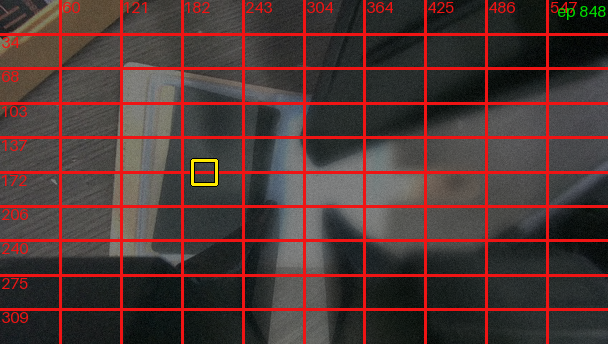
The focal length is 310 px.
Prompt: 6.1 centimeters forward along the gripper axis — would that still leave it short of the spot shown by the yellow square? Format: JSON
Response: {"answer": false}

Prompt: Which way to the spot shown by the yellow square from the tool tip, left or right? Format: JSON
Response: {"answer": "left"}

